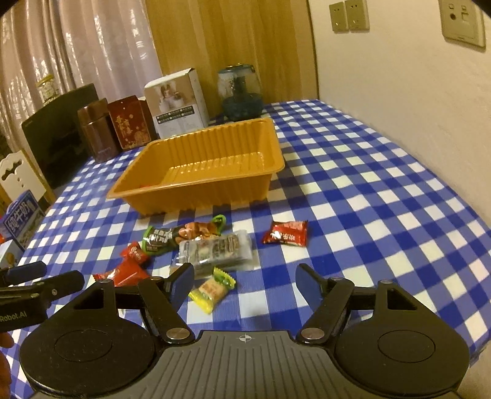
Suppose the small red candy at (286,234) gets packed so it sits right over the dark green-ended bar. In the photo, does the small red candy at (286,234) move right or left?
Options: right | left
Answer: left
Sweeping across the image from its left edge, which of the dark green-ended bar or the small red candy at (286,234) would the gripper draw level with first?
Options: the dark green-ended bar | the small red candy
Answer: the dark green-ended bar
